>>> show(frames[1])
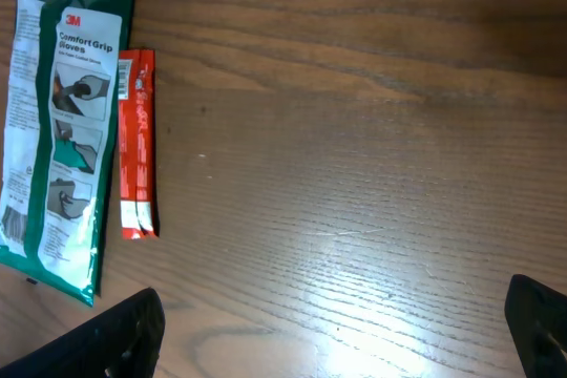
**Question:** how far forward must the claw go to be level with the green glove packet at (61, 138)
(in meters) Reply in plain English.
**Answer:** 0.213 meters forward.

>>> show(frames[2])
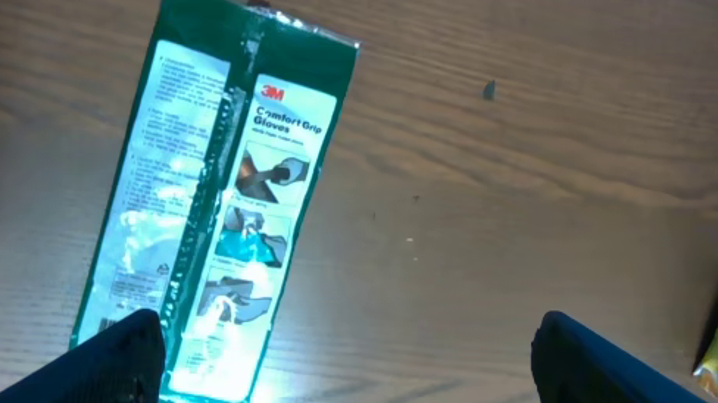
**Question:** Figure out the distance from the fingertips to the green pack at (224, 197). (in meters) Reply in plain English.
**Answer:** About 0.256 meters.

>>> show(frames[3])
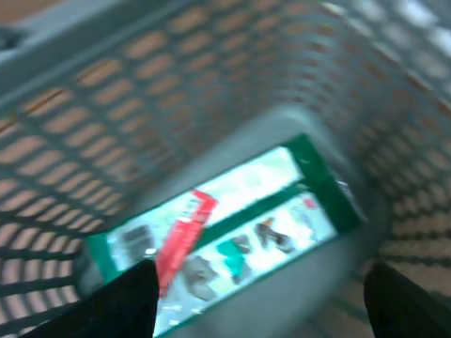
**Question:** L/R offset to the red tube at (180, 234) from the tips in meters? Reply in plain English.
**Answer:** 0.092 meters to the left or so.

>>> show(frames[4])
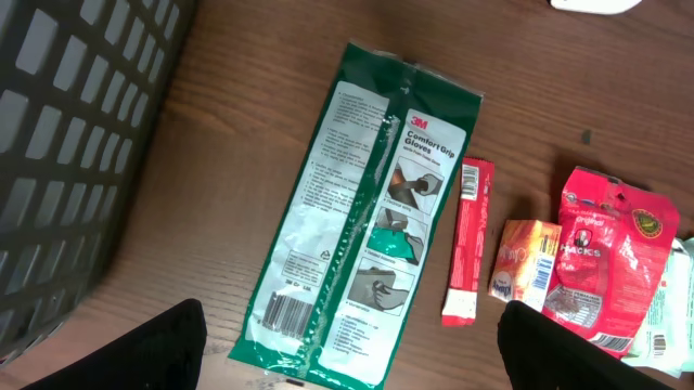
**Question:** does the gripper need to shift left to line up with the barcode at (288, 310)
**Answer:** Yes.

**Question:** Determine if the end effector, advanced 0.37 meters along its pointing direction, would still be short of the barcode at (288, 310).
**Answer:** No.

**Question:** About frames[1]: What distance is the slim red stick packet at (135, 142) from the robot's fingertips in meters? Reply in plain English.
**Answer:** Roughly 0.249 meters.

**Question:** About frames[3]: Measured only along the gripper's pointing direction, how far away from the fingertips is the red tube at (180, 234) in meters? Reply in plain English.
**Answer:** The red tube at (180, 234) is 0.217 meters ahead.

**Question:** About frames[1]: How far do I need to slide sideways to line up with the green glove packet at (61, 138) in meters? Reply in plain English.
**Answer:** Should be 0.233 meters to the left.

